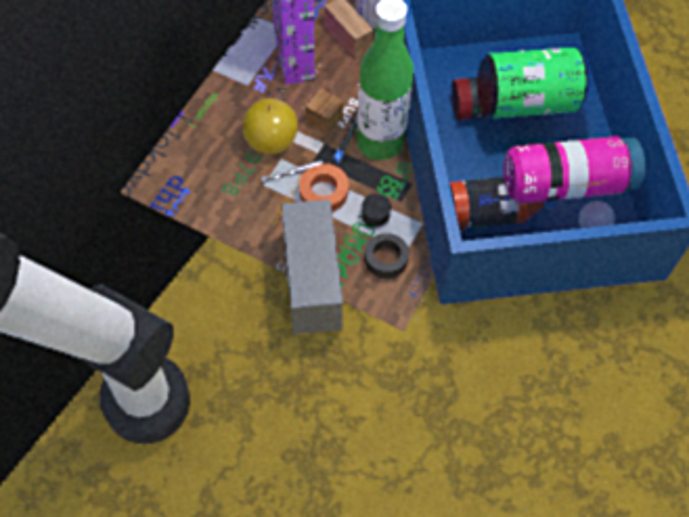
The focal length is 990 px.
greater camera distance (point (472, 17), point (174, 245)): Point (174, 245)
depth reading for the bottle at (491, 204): 1133 millimeters
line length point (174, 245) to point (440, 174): 977 millimeters
